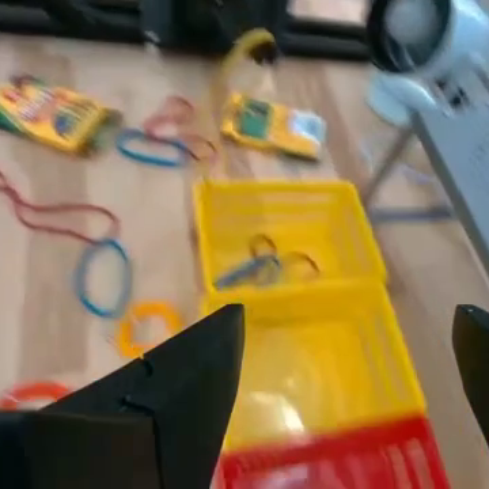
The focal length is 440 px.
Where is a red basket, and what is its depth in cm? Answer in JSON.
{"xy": [381, 466], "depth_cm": 34.6}
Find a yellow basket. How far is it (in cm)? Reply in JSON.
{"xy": [329, 381], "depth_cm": 37.5}
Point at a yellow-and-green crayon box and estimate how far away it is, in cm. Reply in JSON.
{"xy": [33, 109], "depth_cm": 43.5}
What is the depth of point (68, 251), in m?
0.377
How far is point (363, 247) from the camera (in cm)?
40.4
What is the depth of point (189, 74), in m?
0.542
